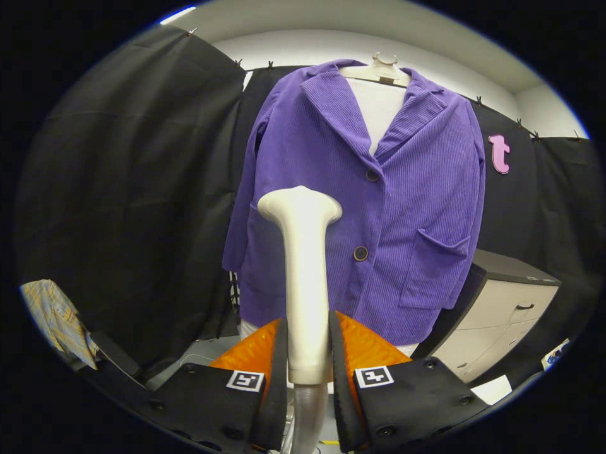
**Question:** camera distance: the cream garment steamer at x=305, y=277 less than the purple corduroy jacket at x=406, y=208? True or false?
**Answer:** true

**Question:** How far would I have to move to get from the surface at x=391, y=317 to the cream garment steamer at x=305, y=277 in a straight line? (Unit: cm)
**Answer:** 23.0cm

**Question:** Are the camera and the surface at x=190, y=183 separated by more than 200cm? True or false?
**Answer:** false

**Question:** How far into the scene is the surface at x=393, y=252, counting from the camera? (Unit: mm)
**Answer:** 279mm

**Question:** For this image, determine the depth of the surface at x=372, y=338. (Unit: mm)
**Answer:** 95mm

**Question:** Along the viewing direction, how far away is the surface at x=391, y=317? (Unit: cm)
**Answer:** 27.9cm

